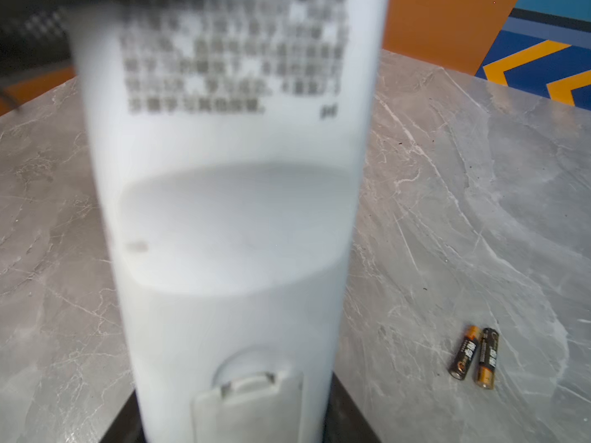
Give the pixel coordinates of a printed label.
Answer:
[232, 64]

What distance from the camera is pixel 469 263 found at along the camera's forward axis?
30.3 centimetres

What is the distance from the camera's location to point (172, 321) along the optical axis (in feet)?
0.159

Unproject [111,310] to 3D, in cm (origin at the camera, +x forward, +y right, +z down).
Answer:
(24.1, -17.5, 7.9)

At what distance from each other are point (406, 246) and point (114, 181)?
0.990ft

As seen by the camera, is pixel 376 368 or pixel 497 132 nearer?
pixel 376 368

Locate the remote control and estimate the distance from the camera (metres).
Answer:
(232, 237), 0.048 metres

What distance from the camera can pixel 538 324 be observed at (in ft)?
0.903

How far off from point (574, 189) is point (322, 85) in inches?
17.15

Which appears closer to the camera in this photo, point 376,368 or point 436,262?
point 376,368

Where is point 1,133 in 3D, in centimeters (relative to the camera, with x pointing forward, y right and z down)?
(36.2, -45.7, -12.8)

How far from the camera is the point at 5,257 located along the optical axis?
257mm

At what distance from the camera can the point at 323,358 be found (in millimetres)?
63

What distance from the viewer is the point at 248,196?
0.152 feet

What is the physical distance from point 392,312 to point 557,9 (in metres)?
0.443

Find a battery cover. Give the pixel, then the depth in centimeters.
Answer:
(246, 422), 5.8 centimeters

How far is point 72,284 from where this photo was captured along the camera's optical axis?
0.249 metres

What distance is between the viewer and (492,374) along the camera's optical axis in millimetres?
240

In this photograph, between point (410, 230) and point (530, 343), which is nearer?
point (530, 343)

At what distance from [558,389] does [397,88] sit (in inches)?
14.93
